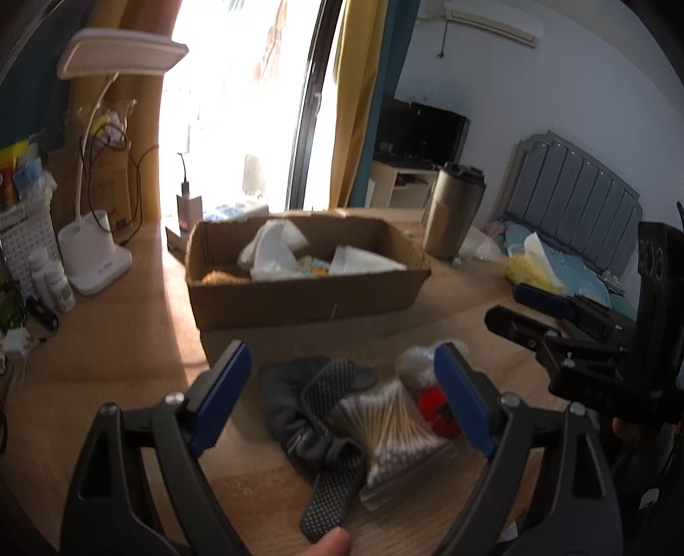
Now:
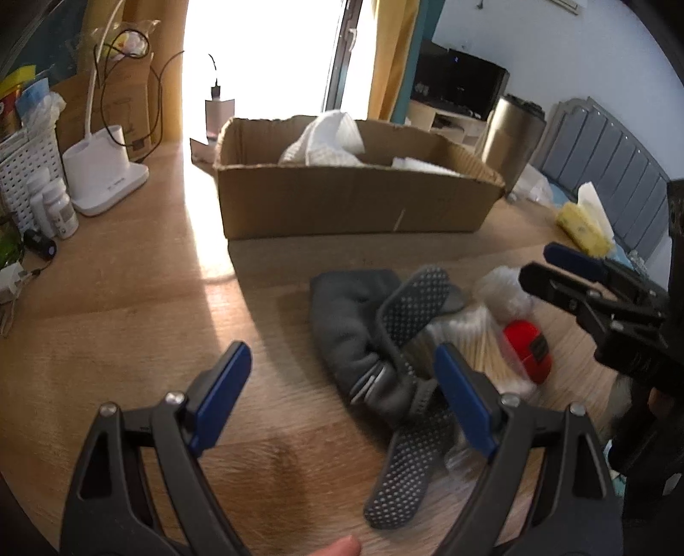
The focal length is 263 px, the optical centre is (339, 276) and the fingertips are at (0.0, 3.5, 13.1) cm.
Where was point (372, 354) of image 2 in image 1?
[300, 421]
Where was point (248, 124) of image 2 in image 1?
[211, 228]
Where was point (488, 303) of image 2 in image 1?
[402, 377]
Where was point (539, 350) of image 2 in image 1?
[448, 412]
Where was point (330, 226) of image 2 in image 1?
[278, 319]
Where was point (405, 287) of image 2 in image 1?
[320, 376]
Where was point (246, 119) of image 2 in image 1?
[210, 222]
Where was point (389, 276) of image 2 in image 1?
[321, 361]
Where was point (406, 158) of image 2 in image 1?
[347, 246]
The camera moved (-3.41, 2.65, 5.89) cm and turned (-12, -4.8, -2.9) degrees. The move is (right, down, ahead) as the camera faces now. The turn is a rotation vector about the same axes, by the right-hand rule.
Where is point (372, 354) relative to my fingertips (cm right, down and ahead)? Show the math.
Match in image 1: (300, 421)
Lens distortion: too large to triangulate
Depth by eye ≈ 12.3 cm
Right of the camera ≈ 1.6 cm
Down from the camera ≈ 3.8 cm
Offset = (right, down, depth) − fingertips = (1.6, 3.8, 12.3) − (0.0, 3.5, 13.1) = (1.6, 0.3, -0.8) cm
Would the fingertips close on that exact spot? yes
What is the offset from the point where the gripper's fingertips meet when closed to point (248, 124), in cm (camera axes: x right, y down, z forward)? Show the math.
Match in image 1: (211, 228)
Lens distortion: too large to triangulate
Depth by eye ≈ 22.3 cm
Right of the camera ≈ -9.3 cm
Down from the camera ≈ -15.4 cm
Offset = (right, down, depth) − fingertips = (-9.3, -15.4, 22.3) − (0.0, 3.5, 13.1) = (-9.3, -18.9, 9.2) cm
Would the fingertips close on that exact spot? no
